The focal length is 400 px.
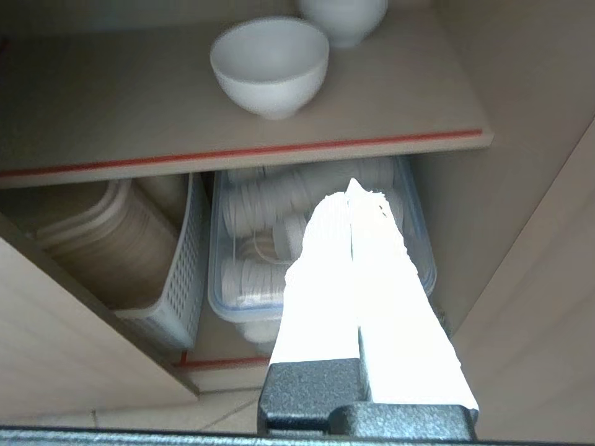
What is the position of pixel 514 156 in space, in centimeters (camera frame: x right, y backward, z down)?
(19.2, -34.1, -5.9)

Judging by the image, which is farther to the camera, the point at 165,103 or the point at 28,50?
the point at 28,50

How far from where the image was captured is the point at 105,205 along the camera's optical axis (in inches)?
19.56

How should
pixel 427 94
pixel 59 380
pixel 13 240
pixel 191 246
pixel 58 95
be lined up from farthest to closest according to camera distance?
pixel 191 246 → pixel 59 380 → pixel 58 95 → pixel 427 94 → pixel 13 240

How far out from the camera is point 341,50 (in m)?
0.49

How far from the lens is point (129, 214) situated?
542 mm

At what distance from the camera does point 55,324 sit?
408 millimetres

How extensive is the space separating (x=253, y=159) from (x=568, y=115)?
269 mm

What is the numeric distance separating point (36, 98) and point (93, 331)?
0.940 ft

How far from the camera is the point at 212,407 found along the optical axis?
0.74 meters

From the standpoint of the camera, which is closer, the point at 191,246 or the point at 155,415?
the point at 191,246

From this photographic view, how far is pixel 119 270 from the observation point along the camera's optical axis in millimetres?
573

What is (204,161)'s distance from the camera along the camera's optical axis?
403mm

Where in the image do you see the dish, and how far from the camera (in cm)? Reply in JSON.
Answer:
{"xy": [269, 64], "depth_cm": 43.5}

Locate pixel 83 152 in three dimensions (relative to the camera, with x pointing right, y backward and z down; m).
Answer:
(-0.221, -0.420, -0.073)

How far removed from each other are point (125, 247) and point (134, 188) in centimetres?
8.6

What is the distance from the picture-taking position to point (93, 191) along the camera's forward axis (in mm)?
503

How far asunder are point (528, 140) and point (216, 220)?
438mm
